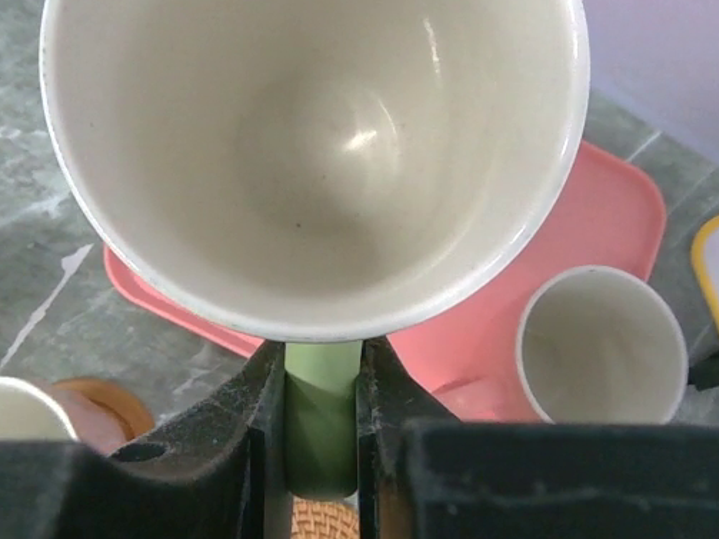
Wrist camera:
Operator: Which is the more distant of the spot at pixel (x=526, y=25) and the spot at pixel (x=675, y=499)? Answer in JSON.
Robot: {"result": "spot at pixel (x=526, y=25)"}
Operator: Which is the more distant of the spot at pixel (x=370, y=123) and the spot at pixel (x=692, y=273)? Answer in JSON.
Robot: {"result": "spot at pixel (x=692, y=273)"}
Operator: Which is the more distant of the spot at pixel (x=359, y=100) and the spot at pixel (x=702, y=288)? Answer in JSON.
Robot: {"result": "spot at pixel (x=702, y=288)"}
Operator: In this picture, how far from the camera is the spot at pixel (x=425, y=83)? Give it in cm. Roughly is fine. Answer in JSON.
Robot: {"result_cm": 13}
